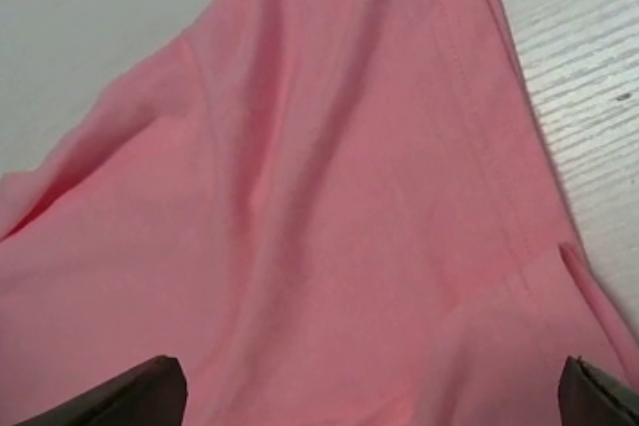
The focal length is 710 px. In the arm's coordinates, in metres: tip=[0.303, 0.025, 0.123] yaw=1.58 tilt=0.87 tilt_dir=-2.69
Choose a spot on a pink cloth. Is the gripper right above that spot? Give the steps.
Pink cloth: at (306, 205)
Where the gripper would land: (523, 311)
Offset right in the image: about -0.091 m
Offset up in the image: about 0.036 m
Image right, in the arm's axes = (cos(yaw), sin(yaw)) = (cos(1.58), sin(1.58)) = (-0.009, 1.000)
Image up, in the arm's axes = (-sin(yaw), cos(yaw)) = (-1.000, -0.009)
Move = offset right * image right + offset up * image up = -0.091 * (-0.009, 1.000) + 0.036 * (-1.000, -0.009) = (-0.035, -0.091) m
New position = tip + move = (0.303, 0.025) + (-0.035, -0.091) = (0.268, -0.066) m
Length of the move = sqrt((-0.035)^2 + (-0.091)^2) = 0.097 m
Lined up (within 0.02 m)? 0.097 >= 0.02, so no
